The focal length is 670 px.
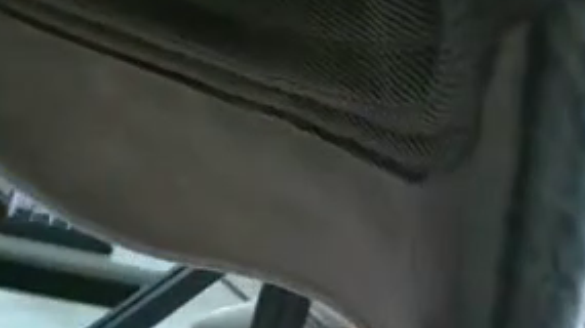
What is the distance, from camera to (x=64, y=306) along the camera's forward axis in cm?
77.2

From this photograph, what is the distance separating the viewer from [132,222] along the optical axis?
0.489ft

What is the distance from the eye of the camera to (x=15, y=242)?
2.349 feet

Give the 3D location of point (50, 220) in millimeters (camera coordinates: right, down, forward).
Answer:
(-257, 63, 747)

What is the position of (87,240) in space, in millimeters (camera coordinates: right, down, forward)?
(-222, 86, 752)

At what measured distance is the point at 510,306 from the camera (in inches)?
2.81

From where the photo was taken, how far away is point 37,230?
0.737 m

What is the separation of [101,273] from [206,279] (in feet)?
0.928

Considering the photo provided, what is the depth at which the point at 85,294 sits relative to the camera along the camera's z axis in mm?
743

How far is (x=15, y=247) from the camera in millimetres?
714

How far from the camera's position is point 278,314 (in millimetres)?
527

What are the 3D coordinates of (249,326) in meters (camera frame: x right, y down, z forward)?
(-0.034, 0.132, 0.533)

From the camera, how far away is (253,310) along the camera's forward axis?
533mm
